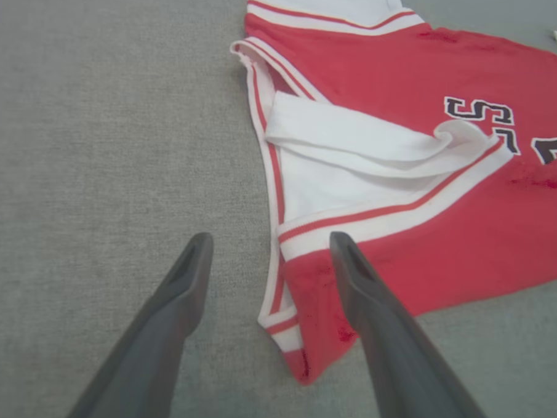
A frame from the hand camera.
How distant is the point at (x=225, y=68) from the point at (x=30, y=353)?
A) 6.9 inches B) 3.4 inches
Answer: A)
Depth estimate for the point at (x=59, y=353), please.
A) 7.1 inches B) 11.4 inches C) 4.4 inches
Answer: C)
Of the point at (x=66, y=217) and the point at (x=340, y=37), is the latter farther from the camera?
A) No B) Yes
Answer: B)
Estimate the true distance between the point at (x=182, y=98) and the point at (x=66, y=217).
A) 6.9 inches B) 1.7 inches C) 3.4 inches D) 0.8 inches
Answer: C)
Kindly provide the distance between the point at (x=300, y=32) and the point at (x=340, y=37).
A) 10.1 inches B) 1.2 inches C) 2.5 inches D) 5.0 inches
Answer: B)
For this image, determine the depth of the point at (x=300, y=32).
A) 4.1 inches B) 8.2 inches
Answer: B)
